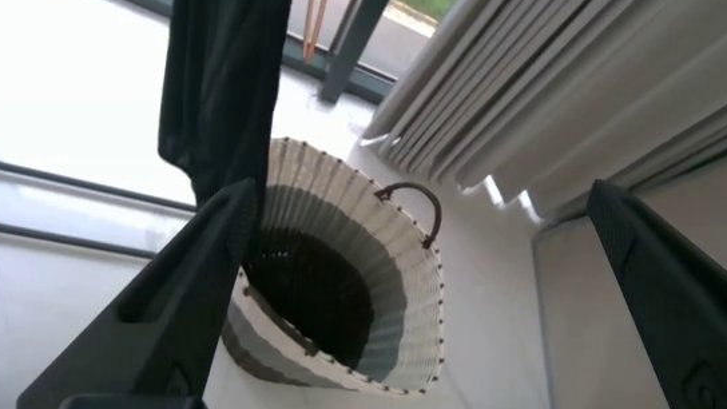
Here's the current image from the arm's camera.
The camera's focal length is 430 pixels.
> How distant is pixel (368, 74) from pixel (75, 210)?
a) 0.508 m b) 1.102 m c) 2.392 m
b)
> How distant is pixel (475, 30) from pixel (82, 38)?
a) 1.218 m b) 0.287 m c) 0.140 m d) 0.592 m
a)
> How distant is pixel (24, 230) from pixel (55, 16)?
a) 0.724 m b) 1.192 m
a)
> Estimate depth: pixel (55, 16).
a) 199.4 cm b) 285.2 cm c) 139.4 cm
c)
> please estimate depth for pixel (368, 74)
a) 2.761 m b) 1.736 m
b)
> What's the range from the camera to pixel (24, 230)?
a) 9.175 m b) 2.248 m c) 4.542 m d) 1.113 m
d)
